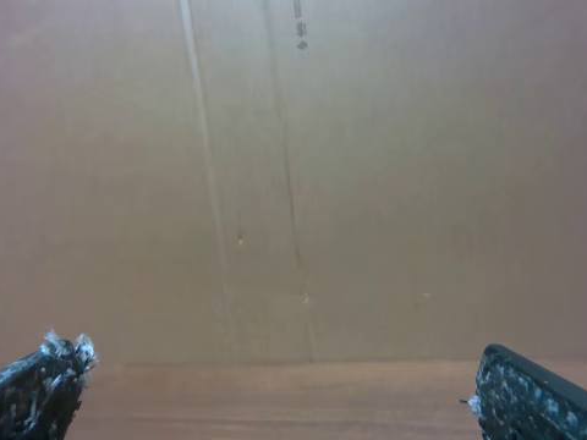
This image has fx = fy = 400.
Prompt: Find the distance between pixel 70,270 and the camera. Answer in millimeters. Answer in a sentence.
Response: Its depth is about 787 mm.

Prompt: Give me the range from the camera to pixel 29,157. Answer in millimeters. Tell me briefly.
Response: About 778 mm from the camera.

Prompt: For the log: distance between pixel 159,21 and pixel 489,21, in millimeters? Tell me briefly.
Response: 519 mm or so.

Prompt: distance camera pixel 159,21
Answer in millimeters. Tell me briefly.
Response: Maybe 669 mm.

Prompt: Out of pixel 489,21 and pixel 45,269, which is closer in? Tell me briefly.
Response: Pixel 489,21, I think.

Prompt: From the camera, how far is pixel 398,192, in millimeters? Tell me briefly.
Response: Around 603 mm.

